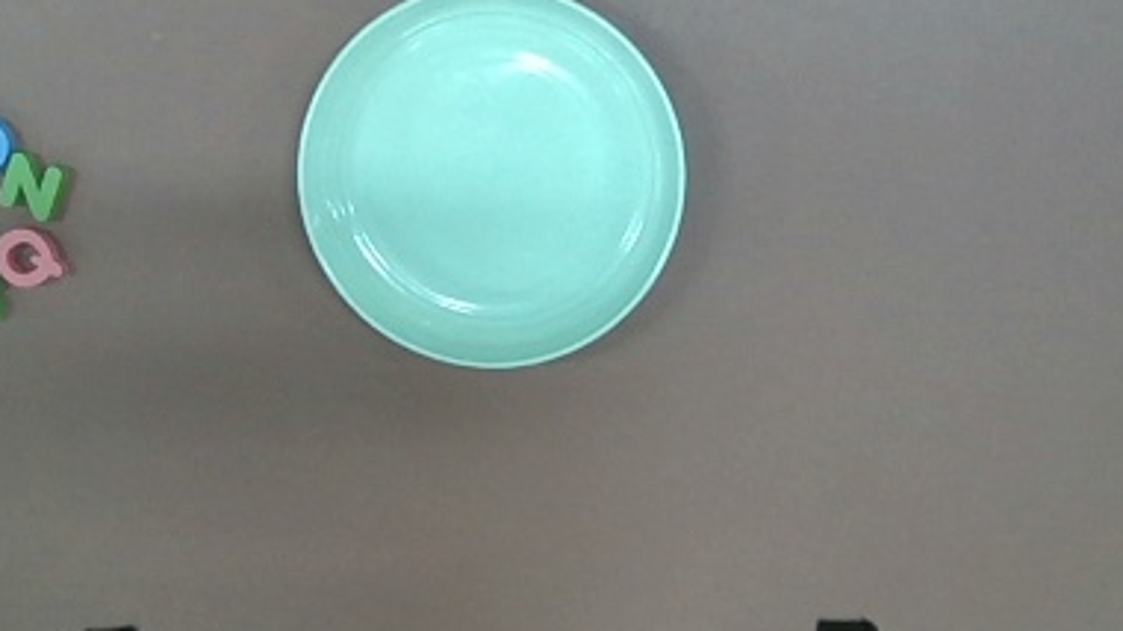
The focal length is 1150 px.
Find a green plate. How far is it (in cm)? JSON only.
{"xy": [490, 172], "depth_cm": 60.5}
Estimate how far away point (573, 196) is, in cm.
60.5
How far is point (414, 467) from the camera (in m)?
0.637
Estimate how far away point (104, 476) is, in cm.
64.7
